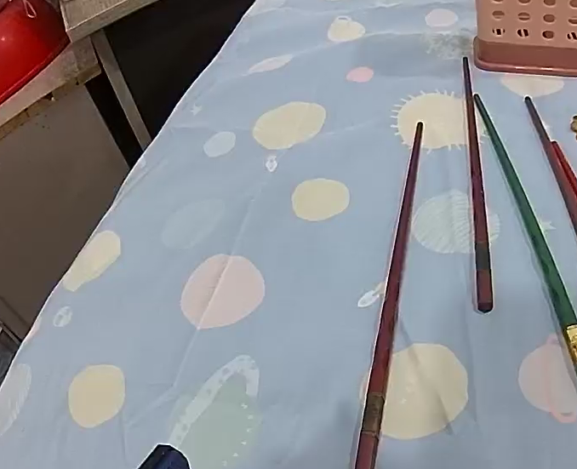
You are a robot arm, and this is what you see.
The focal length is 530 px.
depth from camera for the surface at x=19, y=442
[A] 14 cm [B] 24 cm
B
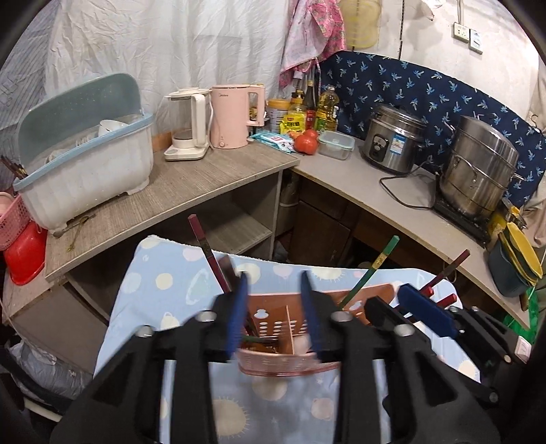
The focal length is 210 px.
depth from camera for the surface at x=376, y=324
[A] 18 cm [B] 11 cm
B
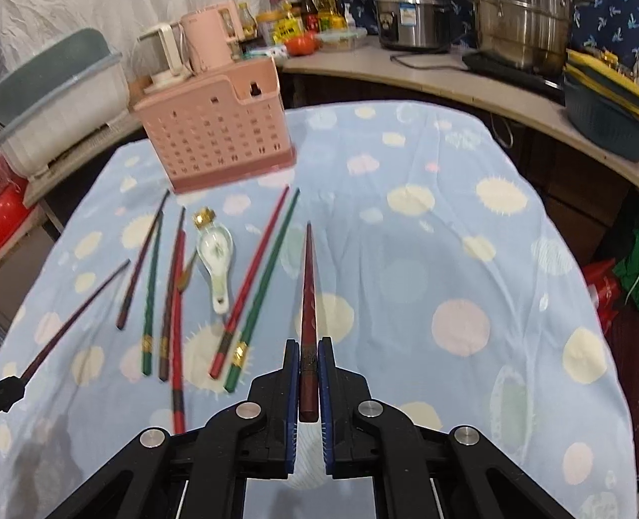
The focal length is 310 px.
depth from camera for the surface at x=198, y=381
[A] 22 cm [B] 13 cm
A
